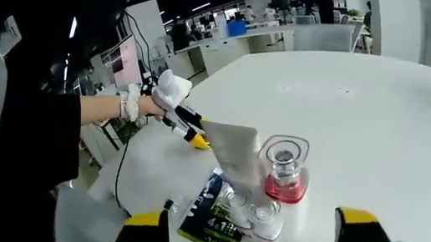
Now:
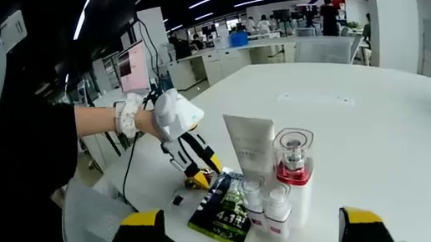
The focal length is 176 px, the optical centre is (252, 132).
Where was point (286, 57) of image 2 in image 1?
[286, 45]
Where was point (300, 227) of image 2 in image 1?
[294, 238]
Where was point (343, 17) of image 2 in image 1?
[343, 5]
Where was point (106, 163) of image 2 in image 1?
[104, 160]
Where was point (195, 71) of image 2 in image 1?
[193, 62]
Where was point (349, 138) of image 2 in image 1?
[352, 135]
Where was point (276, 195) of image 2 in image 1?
[264, 213]
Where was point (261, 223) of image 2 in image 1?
[251, 237]
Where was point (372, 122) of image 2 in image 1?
[376, 116]
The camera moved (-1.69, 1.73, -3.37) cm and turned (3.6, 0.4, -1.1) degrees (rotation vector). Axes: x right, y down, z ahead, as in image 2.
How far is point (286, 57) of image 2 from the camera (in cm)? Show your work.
In image 1: (286, 45)
Lens distortion: too large to triangulate
Estimated depth ≈ 232.5 cm
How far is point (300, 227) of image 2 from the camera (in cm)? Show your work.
In image 1: (294, 238)
Lens distortion: too large to triangulate
Estimated depth ≈ 23.8 cm
